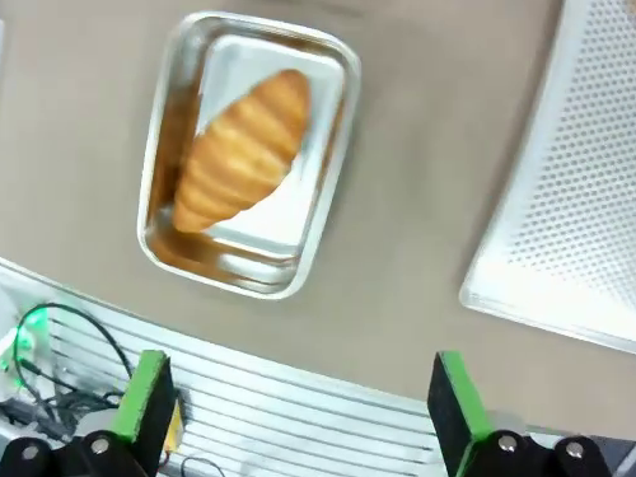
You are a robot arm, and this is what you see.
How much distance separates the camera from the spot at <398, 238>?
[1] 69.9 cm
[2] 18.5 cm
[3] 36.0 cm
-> 3
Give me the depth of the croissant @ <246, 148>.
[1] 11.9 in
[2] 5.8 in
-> 1
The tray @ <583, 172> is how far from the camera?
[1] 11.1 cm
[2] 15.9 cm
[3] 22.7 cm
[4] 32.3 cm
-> 4
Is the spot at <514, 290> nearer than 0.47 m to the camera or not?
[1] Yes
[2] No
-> 1
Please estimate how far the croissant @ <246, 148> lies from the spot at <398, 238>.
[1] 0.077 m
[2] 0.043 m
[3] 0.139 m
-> 3
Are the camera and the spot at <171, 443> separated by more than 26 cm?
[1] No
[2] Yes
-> 2
